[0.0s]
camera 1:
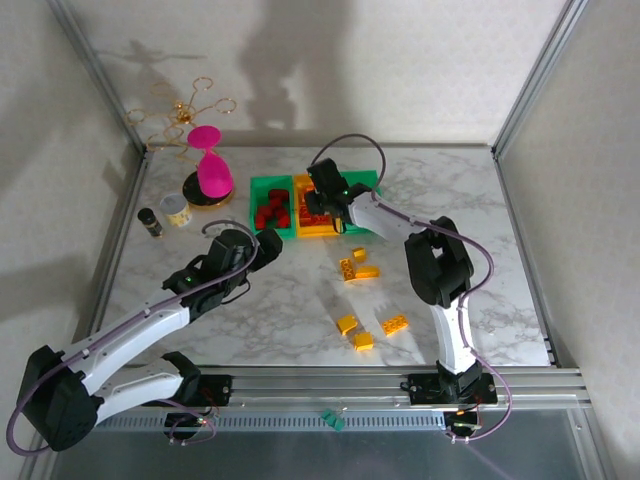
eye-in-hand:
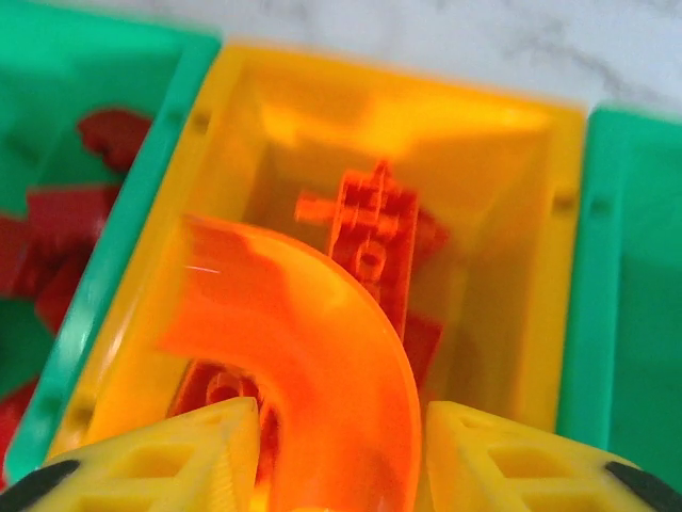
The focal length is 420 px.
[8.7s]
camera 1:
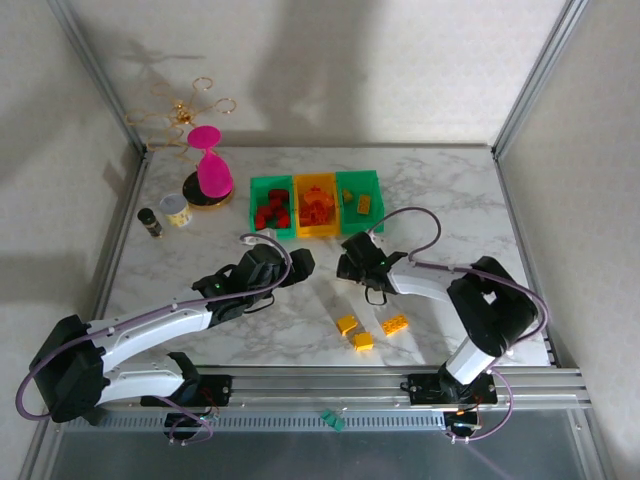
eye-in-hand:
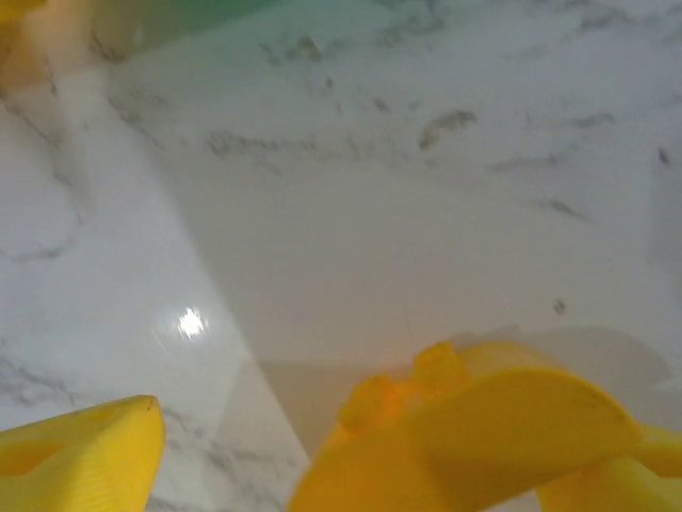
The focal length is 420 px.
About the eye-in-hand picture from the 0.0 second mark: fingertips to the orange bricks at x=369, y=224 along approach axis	77 mm
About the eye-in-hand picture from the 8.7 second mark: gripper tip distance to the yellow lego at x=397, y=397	15 mm
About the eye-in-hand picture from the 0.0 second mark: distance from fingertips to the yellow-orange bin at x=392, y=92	99 mm
